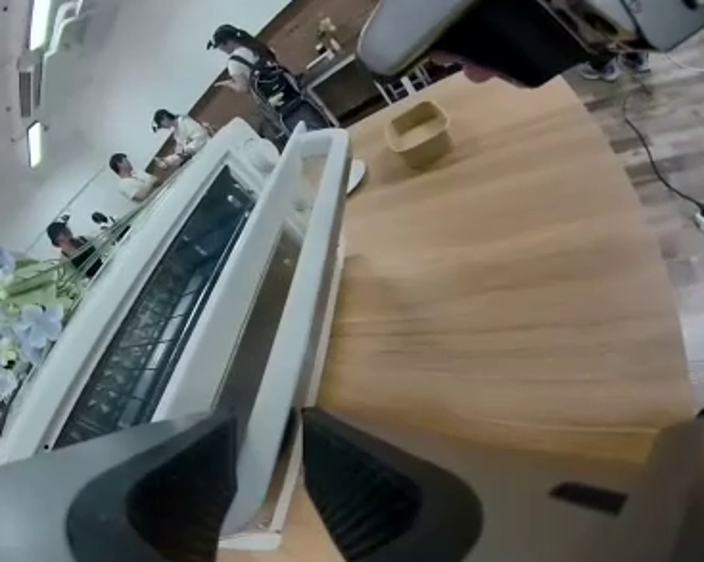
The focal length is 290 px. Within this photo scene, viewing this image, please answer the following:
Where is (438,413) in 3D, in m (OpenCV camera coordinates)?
(0.084, 0.122, 0.267)

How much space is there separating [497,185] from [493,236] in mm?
93

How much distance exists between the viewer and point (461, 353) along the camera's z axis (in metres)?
0.291

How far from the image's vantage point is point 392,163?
0.578 m

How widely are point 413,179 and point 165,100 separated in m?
4.484

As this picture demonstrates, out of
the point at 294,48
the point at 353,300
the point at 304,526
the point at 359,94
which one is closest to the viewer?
the point at 304,526

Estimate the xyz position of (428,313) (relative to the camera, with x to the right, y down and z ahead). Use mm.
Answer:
(87, 37, 338)

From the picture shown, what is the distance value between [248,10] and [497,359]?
3.698m

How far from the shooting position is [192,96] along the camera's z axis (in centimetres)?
309.8

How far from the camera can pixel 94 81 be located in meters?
2.730

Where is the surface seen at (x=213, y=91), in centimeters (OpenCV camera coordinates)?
(-167.4, -252.9, 303.3)

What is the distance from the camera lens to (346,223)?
0.541 m

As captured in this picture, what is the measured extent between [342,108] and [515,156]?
3.477 metres

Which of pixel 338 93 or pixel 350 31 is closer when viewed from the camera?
pixel 350 31

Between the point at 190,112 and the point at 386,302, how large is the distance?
14.603 ft

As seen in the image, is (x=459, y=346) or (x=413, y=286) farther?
(x=413, y=286)

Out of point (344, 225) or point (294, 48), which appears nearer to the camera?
point (344, 225)

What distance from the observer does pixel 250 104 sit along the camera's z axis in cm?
319.6

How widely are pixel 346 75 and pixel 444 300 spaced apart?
3.483 m

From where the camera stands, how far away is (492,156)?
16.96 inches

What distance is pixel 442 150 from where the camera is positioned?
1.618ft

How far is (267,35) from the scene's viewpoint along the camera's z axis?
2.470 meters

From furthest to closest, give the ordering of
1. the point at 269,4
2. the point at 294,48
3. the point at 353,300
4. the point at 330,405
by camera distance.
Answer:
1. the point at 294,48
2. the point at 269,4
3. the point at 353,300
4. the point at 330,405
